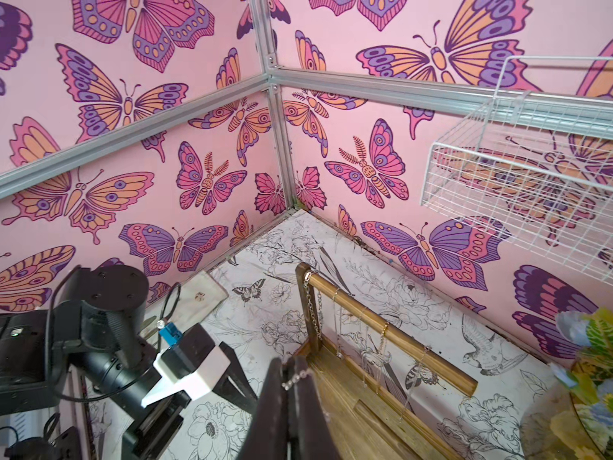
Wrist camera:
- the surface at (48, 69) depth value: 16.1 inches
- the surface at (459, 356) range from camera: 20.7 inches
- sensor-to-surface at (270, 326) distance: 23.6 inches
